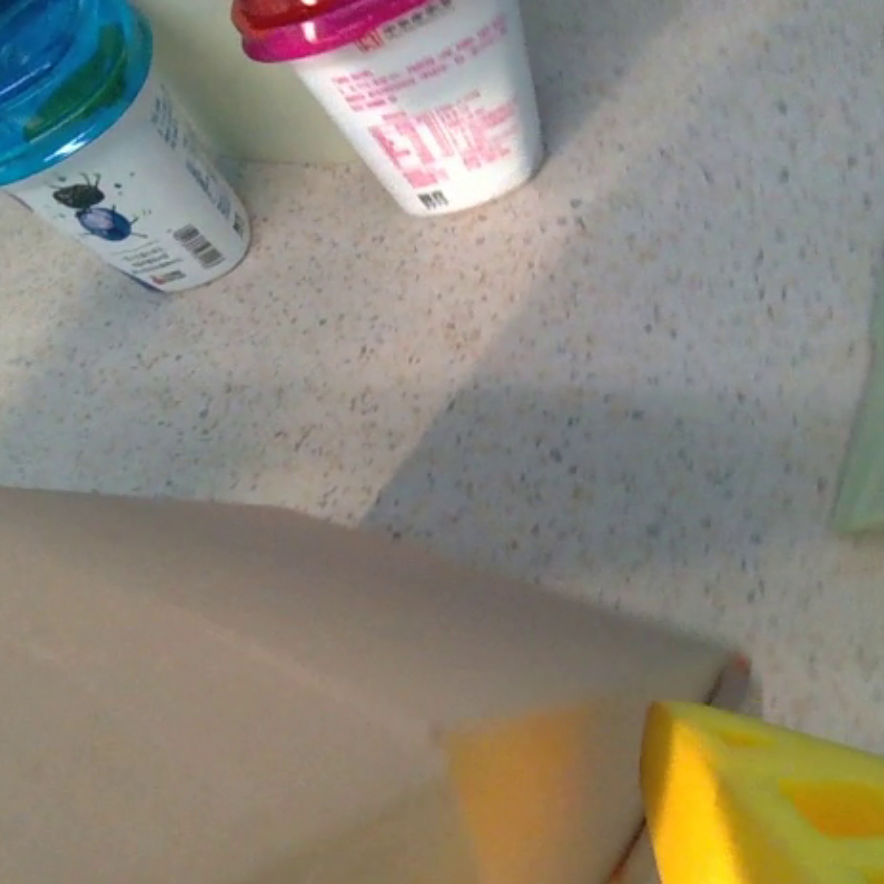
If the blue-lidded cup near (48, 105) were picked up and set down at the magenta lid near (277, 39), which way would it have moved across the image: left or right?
Right.
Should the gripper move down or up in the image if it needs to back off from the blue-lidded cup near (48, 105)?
Down.
